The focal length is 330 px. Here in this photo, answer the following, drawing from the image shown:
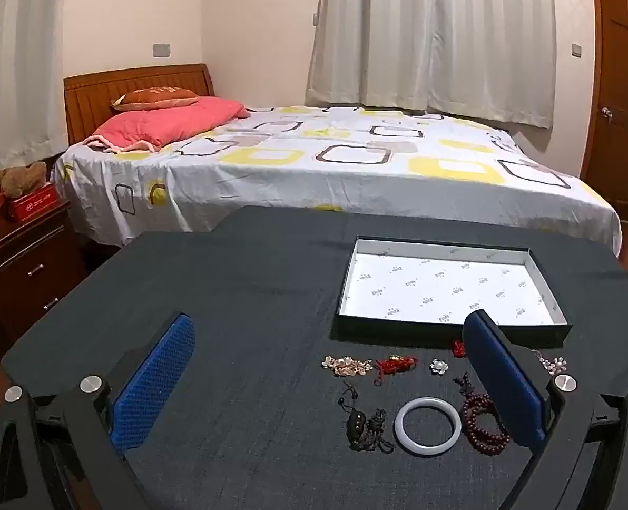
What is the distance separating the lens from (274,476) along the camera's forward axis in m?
0.248

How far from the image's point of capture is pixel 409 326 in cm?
37.5

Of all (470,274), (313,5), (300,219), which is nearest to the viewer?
(470,274)

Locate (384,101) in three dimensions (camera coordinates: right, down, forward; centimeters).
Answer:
(44.3, -95.8, 185.1)

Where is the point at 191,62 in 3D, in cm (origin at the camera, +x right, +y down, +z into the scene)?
(-92.2, -137.6, 195.7)

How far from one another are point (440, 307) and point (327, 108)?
187.6 cm

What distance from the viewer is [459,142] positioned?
1132mm

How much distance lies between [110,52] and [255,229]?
5.069 ft

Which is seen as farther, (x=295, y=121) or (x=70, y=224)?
(x=295, y=121)

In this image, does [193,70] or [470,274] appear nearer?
[470,274]

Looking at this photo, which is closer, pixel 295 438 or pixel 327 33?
pixel 295 438

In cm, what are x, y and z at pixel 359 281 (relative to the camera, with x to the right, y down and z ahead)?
(7.0, 4.1, 50.5)

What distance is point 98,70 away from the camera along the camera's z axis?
122.5 centimetres

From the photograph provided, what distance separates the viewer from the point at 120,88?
1.354 m

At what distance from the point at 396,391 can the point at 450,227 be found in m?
0.467

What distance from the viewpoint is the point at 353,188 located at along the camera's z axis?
2.563 feet

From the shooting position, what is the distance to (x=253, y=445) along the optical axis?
276 millimetres

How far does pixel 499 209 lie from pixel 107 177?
4.062 ft

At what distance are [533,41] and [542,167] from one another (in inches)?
50.09

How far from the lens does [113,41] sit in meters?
1.242

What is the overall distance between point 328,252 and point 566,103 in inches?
85.51

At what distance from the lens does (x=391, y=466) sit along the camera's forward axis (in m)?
0.252

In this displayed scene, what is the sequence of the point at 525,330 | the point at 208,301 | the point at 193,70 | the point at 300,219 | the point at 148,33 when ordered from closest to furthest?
the point at 525,330 → the point at 208,301 → the point at 300,219 → the point at 148,33 → the point at 193,70
